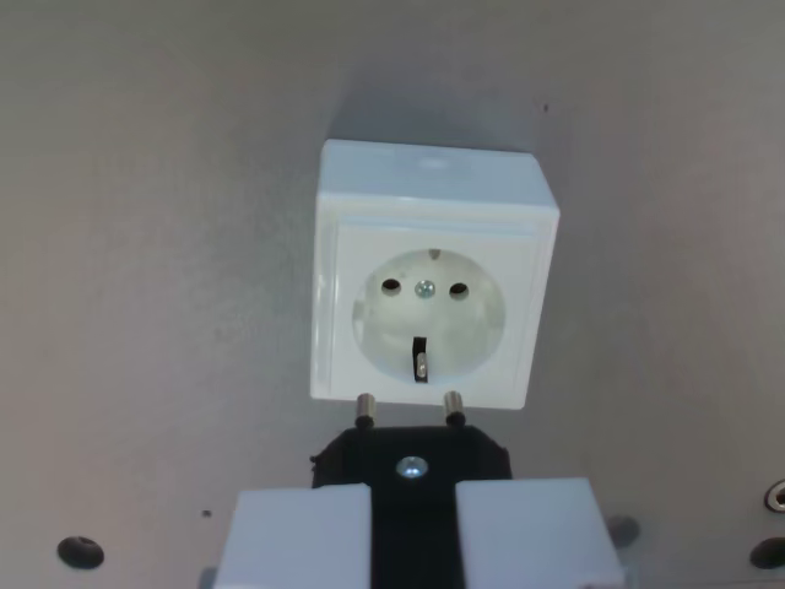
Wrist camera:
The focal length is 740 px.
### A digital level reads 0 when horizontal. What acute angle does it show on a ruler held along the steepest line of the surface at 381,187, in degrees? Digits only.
88

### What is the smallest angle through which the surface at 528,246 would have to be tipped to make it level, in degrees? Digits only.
9

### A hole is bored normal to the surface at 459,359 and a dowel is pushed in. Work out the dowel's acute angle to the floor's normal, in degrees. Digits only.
68

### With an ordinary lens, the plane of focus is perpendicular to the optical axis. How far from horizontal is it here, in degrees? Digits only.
26

